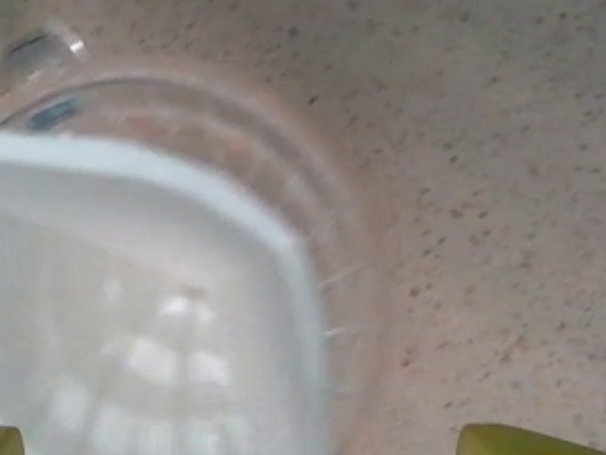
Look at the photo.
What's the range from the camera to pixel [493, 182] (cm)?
32.0 cm
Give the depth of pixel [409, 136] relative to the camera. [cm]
32.3 cm
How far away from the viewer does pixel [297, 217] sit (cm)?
32.4 cm
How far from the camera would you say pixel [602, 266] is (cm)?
31.7 cm
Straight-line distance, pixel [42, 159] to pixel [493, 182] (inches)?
8.8 in
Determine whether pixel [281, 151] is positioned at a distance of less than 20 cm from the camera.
Nope
